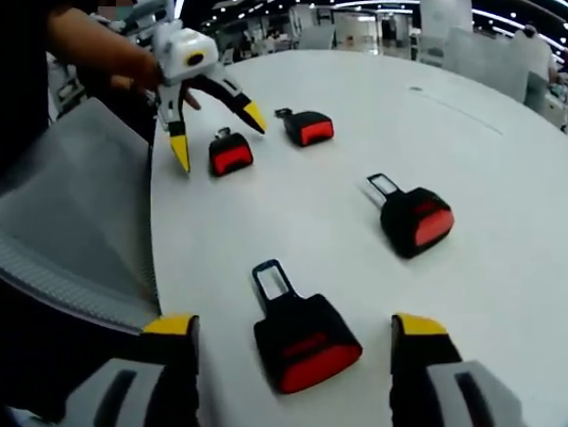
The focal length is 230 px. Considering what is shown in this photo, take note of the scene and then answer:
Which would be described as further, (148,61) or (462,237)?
(148,61)

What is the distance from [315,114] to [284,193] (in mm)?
139

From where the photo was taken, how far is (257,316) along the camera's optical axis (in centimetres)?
14.2

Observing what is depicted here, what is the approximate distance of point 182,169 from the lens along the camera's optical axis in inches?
12.09

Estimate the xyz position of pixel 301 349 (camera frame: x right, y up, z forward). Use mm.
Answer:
(9, -67, 96)

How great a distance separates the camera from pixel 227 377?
113mm

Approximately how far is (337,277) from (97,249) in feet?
0.715

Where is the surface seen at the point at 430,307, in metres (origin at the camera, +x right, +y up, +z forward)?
(0.100, -0.064, 0.121)

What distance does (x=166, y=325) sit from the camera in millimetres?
88

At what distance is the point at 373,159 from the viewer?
24.3cm

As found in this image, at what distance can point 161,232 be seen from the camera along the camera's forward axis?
8.65 inches

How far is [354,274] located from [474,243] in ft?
0.388

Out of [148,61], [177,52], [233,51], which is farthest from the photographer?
[233,51]

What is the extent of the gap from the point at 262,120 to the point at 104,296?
0.289 meters

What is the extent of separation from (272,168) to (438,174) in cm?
19.6

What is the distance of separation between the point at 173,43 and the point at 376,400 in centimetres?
37.4

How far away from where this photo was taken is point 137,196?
11.55 inches

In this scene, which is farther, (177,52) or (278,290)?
(177,52)

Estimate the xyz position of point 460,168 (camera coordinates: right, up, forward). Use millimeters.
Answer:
(216, 57, 211)

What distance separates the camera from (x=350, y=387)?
9.8 centimetres

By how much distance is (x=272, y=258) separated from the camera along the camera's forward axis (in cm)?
17.4

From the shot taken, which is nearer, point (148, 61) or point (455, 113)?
point (148, 61)

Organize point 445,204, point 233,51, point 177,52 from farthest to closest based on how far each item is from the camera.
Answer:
1. point 233,51
2. point 177,52
3. point 445,204
